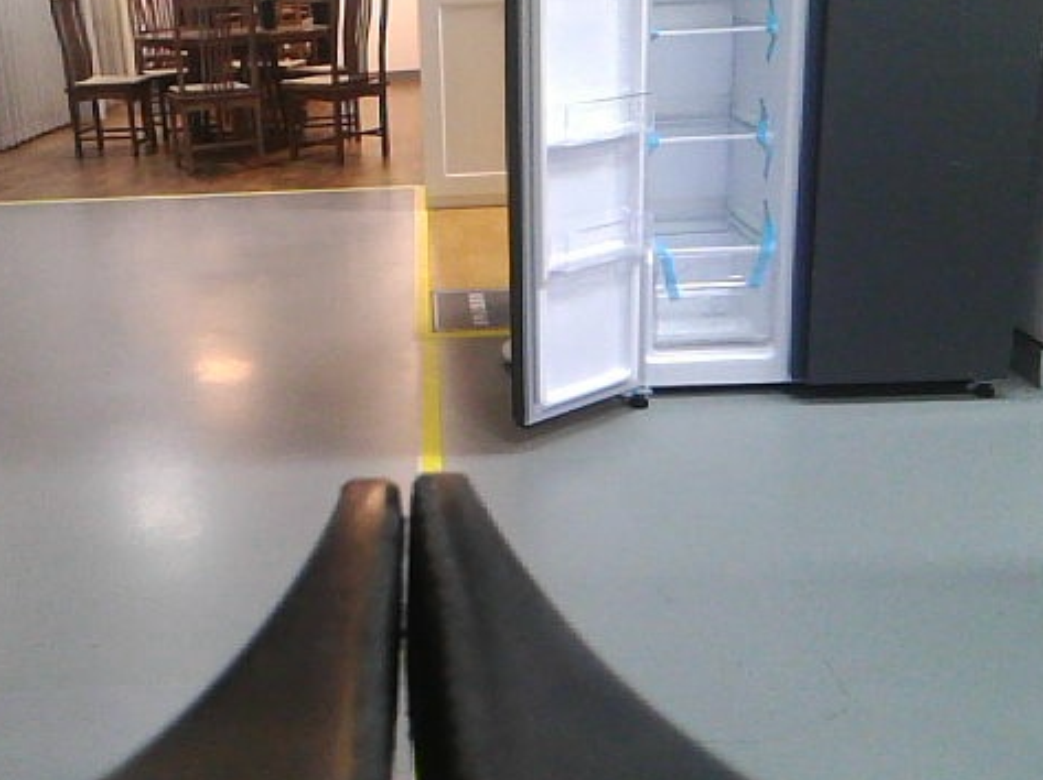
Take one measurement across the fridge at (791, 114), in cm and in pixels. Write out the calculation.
True size ≈ 115.8 cm
Edges: (508, 114), (1033, 114)
Size in pixels = 1033 - 508 = 525 px
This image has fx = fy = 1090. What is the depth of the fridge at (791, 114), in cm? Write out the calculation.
Depth = focal length · true size / size in pixels = 1090 · 115.8 / 525 = 240.4 cm
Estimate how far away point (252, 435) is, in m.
2.510
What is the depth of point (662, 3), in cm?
286.4
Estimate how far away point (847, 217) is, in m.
2.436
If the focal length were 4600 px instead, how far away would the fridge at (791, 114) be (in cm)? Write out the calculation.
Depth = focal length · true size / size in pixels = 4600 · 115.8 / 525 = 1014.6 cm
